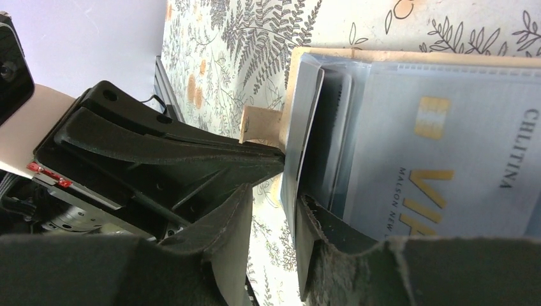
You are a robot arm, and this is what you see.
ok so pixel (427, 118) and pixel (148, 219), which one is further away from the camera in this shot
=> Pixel (148, 219).
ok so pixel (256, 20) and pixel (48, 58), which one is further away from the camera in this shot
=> Pixel (48, 58).
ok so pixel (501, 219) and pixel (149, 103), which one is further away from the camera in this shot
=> Pixel (149, 103).
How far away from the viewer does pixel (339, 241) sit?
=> ~72 millimeters.
